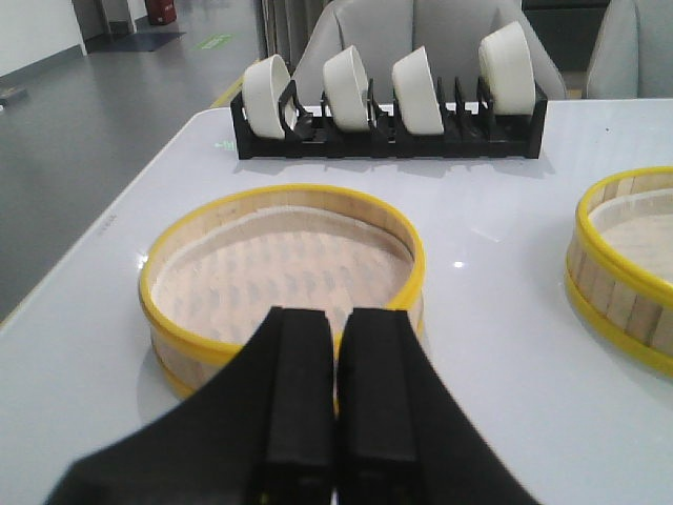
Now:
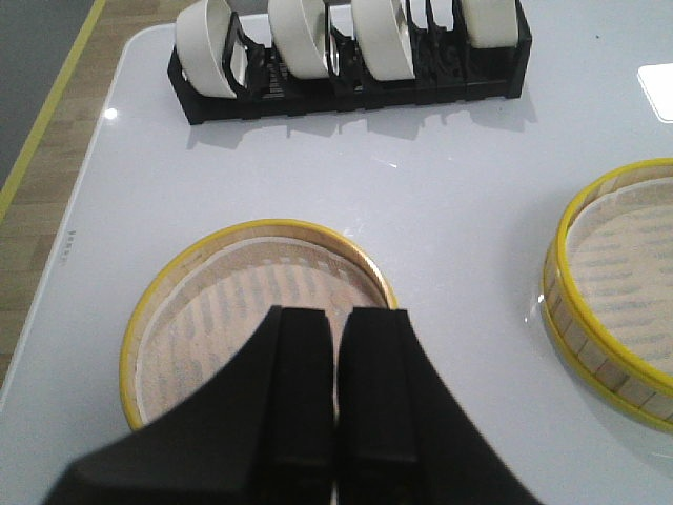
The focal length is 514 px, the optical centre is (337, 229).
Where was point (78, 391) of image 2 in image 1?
[85, 321]
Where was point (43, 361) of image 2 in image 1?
[57, 297]
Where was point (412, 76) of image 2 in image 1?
[441, 131]
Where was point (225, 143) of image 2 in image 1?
[267, 172]
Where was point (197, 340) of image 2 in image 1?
[217, 278]
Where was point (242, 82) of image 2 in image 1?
[291, 128]
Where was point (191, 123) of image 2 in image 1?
[241, 158]
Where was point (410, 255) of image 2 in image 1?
[434, 248]
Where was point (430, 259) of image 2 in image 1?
[453, 252]
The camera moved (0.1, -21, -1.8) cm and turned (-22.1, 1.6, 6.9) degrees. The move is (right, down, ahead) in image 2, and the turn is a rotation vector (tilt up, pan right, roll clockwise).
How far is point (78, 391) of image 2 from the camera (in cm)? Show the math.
Same point in image 1: (85, 321)
Lens distortion: small
With the camera's turn undone = (85, 321) rotated by (22.1, -1.6, -6.9) degrees = (69, 152)
Parallax in y = 152 - 391 = -239 px
Pixels from centre = 152 - 229 = -77 px
Depth = (focal length * move down - pixels from centre * move ahead) / parallax = (514 * (-21) - (-77) * (-1.8)) / (-239) = (-10794 - 138.6) / (-239) = -10932.6 / (-239) = 45.7 cm
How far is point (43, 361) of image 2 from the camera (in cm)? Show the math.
Same point in image 1: (57, 297)
Lens distortion: small
With the camera's turn undone = (57, 297) rotated by (22.1, -1.6, -6.9) degrees = (33, 131)
Parallax in y = 131 - 361 = -230 px
Pixels from centre = 131 - 229 = -98 px
Depth = (focal length * move down - pixels from centre * move ahead) / parallax = (514 * (-21) - (-98) * (-1.8)) / (-230) = (-10794 - 176.4) / (-230) = -10970.4 / (-230) = 47.7 cm
